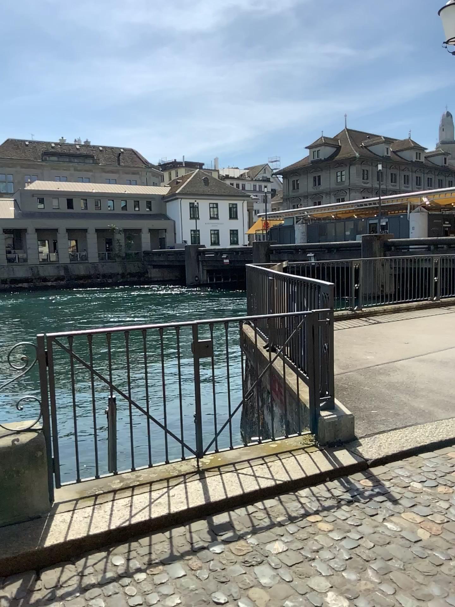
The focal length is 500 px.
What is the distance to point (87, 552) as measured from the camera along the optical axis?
2.67 meters

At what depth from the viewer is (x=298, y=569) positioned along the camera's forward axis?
7.85ft

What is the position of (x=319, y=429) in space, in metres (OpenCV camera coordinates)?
(0.71, 0.98, 3.89)

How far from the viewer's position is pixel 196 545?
265 centimetres

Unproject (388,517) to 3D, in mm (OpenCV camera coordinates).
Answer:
(884, 1186, 2783)

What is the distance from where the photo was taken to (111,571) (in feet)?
8.16

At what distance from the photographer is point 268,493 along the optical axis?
10.4 feet

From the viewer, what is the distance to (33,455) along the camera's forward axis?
9.66ft

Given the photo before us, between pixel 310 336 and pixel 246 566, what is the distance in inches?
76.1

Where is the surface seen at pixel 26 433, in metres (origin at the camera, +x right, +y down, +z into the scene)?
(-1.17, 0.77, 2.92)

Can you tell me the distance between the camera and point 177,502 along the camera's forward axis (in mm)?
3098

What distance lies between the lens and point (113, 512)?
3.01m

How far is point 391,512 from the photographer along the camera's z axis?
2828 mm

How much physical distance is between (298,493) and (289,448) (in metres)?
0.63
